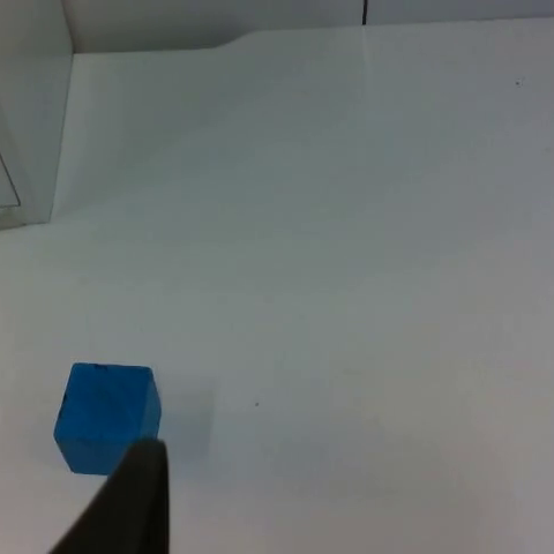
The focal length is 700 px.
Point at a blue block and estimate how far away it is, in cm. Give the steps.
Location: (111, 406)
Edge pixels: (105, 475), (110, 365)
Apparent span = √((110 − 105)² + (475 − 365)²) = 110 px
Actual span ≈ 6.7 cm
Depth = focal length × actual span ÷ apparent span = 700 × 6.7 ÷ 110 = 42.6 cm
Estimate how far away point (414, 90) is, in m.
0.65
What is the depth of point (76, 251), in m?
0.55
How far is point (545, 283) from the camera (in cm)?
49.5
